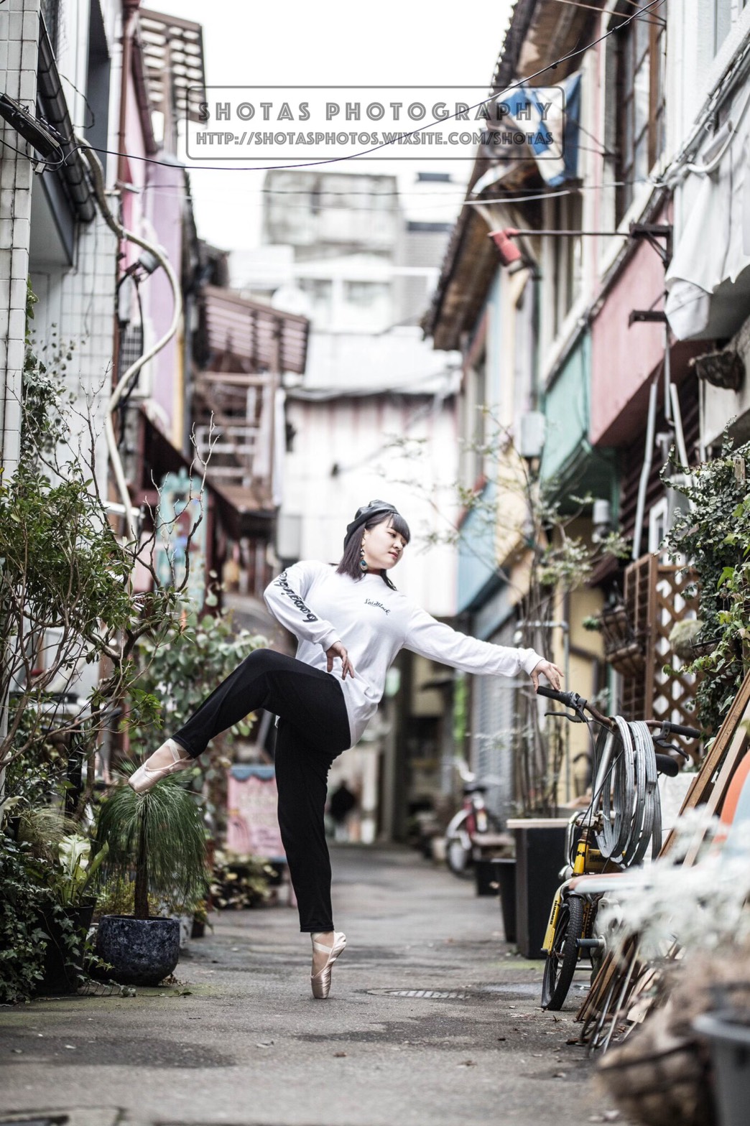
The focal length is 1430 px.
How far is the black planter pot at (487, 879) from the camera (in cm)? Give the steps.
Opposite edges: (484, 859), (487, 896)
Physical size ≈ 33.7 cm
Size in pixels = sqrt((487 - 484)^2 + (896 - 859)^2) = 37 px
Depth = focal length * physical size / size in pixels = 1430 * 33.7 / 37 = 1302.5 cm
